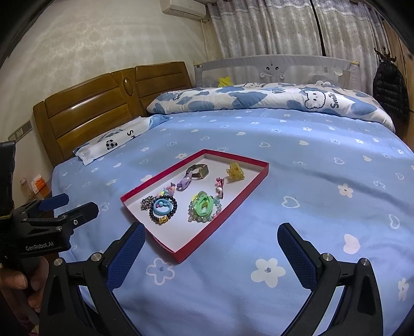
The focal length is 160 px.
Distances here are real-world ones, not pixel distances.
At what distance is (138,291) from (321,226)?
0.30m

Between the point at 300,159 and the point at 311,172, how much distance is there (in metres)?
0.07

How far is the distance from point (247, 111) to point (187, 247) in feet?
3.02

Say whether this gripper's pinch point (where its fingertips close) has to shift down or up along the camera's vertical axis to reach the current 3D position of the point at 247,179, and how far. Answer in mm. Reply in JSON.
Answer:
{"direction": "up", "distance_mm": 30}

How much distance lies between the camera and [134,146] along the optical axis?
2.482ft

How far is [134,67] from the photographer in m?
1.13

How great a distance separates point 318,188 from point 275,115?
619 mm

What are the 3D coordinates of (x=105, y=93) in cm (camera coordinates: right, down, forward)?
(-87.3, -69.5, 98.3)

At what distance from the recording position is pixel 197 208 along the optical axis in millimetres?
277

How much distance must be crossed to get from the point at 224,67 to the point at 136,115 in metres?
1.10

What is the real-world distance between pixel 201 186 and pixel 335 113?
3.190ft

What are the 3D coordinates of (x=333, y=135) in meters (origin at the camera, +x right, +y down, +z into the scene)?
(0.495, -0.168, 0.482)

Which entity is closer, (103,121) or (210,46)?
(103,121)

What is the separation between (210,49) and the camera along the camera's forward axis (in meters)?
1.93

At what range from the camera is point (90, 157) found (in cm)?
70.6

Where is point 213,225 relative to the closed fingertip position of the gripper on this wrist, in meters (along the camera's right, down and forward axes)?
(0.004, 0.039, 0.110)

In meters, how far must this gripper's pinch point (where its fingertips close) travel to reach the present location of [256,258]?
0.11

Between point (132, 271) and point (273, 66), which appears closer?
point (132, 271)

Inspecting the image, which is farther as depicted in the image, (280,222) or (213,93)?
(213,93)

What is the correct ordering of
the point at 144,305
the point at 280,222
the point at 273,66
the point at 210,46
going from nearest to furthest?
1. the point at 144,305
2. the point at 280,222
3. the point at 273,66
4. the point at 210,46

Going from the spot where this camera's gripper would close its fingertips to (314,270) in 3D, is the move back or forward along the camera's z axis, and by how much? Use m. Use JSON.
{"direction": "back", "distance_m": 0.073}

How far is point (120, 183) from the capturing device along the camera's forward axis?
0.44 meters

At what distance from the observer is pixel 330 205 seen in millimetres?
237

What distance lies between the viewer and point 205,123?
82.9cm

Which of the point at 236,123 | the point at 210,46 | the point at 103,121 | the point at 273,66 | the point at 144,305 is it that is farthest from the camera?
the point at 210,46

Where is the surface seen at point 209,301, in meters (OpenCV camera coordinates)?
(-0.001, 0.146, 0.146)

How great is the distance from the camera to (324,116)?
2.208ft
